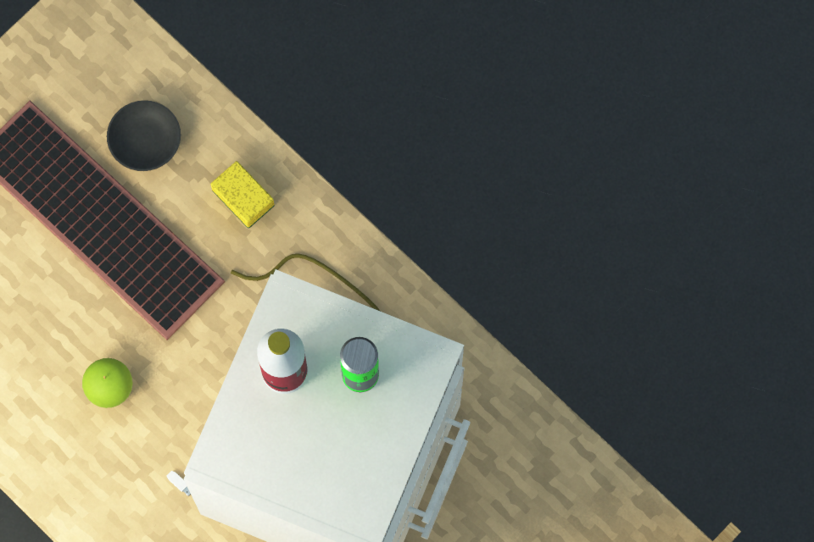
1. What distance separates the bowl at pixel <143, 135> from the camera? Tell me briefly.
I'd say 4.15 m.
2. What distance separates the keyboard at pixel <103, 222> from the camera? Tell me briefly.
I'd say 4.11 m.
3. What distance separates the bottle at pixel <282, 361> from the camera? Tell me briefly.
I'd say 3.58 m.
